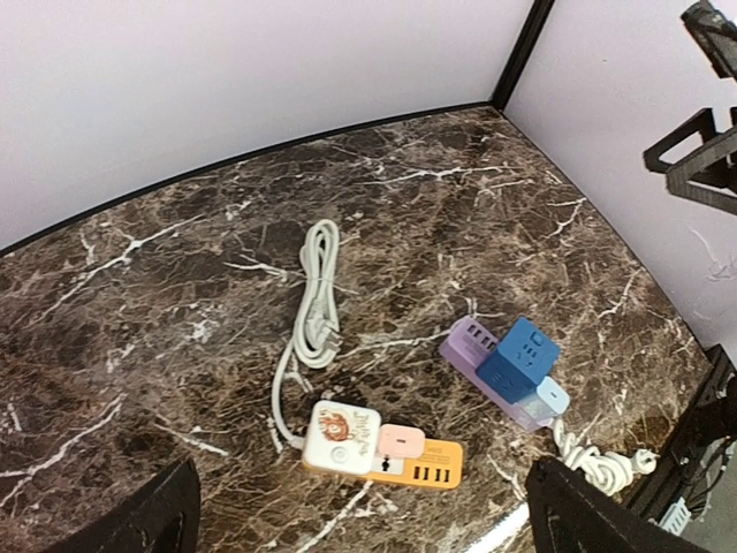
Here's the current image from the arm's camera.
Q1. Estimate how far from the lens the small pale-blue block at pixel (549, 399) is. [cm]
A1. In this image, the depth of the small pale-blue block at pixel (549, 399) is roughly 36.7 cm.

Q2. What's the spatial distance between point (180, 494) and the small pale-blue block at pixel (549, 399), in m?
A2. The direct distance between point (180, 494) and the small pale-blue block at pixel (549, 399) works out to 0.383 m.

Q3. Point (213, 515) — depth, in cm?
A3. Seen from the camera, point (213, 515) lies at a depth of 32.2 cm.

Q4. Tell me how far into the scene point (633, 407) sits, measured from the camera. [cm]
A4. From the viewpoint of this photo, point (633, 407) is 45.2 cm away.

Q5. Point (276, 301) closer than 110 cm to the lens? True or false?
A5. True.

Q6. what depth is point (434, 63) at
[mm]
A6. Point (434, 63) sits 655 mm from the camera.

